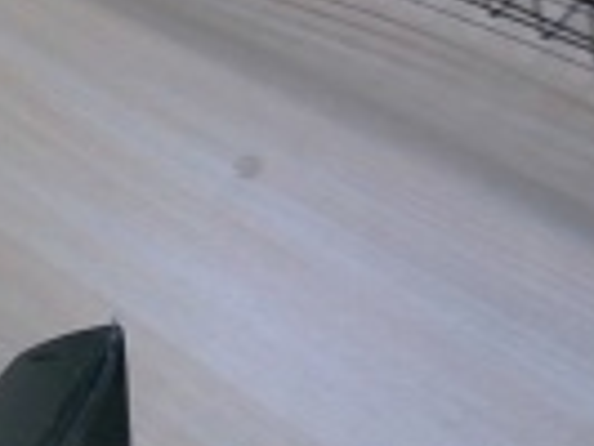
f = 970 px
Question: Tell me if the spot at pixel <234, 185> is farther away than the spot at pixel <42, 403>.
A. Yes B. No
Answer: A.

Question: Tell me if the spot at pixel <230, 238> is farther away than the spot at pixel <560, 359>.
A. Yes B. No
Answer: A.

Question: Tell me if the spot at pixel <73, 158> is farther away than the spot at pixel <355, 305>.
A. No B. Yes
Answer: B.

